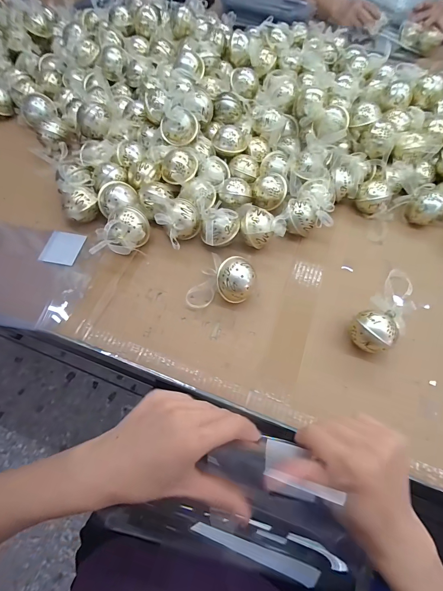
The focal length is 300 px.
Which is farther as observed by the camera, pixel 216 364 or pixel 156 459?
pixel 216 364

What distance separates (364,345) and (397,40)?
3.370 feet

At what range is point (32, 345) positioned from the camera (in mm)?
1196

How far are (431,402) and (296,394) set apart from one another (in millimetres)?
168

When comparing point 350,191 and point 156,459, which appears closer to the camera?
point 156,459

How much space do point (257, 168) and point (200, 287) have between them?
9.63 inches

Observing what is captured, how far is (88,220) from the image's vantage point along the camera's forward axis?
1.517 ft

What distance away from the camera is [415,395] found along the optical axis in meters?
0.37

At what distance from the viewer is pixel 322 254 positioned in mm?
477

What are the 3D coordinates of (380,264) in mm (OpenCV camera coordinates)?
(248, -49, 467)

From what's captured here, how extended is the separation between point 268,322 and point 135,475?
0.24 meters

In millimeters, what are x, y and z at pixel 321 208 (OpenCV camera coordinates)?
(151, -131, 454)

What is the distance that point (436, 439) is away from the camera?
1.134ft

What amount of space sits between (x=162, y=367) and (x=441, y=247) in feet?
1.59

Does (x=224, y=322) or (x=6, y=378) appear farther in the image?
(x=6, y=378)

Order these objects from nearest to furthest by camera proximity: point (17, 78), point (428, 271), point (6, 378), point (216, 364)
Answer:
point (216, 364) < point (428, 271) < point (17, 78) < point (6, 378)

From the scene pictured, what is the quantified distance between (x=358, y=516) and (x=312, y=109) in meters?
0.57

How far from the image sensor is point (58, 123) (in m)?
0.55

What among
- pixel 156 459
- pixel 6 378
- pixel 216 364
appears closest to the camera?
pixel 156 459

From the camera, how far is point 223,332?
39.7 centimetres

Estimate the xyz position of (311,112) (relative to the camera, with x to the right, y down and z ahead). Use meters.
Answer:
(0.158, -0.320, 0.526)

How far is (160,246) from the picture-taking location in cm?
46.6

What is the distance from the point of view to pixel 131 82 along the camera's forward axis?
24.18 inches
